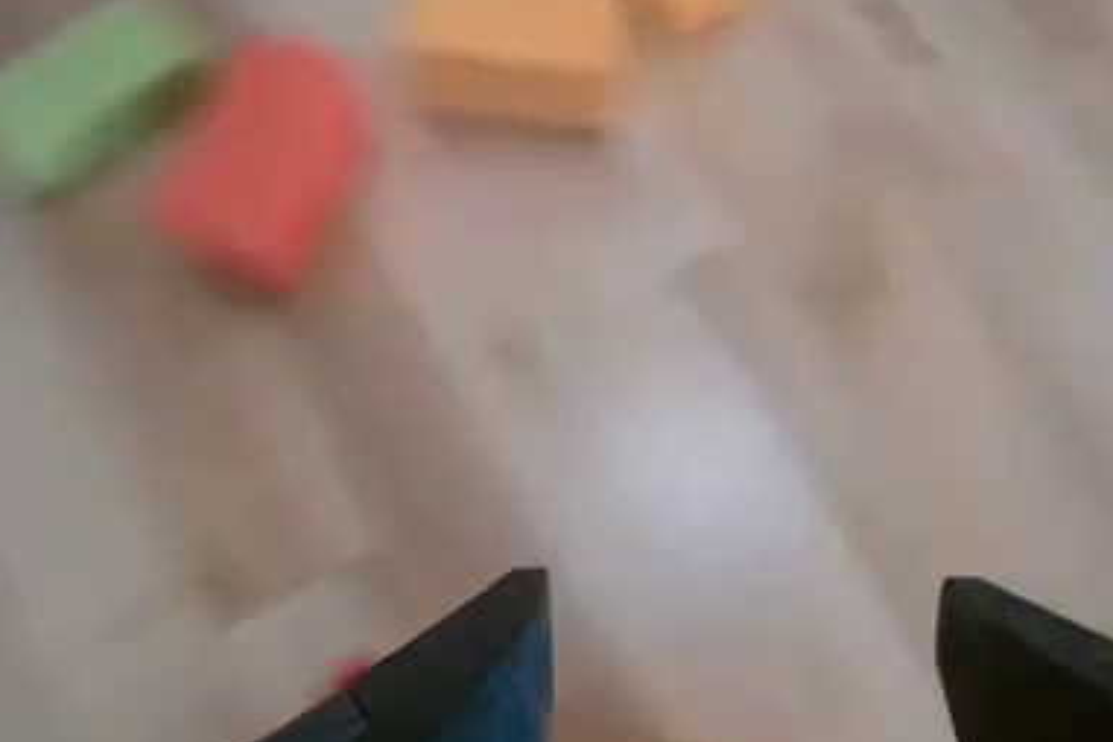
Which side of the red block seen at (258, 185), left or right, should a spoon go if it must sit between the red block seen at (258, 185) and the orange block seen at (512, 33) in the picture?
Right.
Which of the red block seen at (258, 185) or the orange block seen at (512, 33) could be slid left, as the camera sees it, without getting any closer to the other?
The red block.
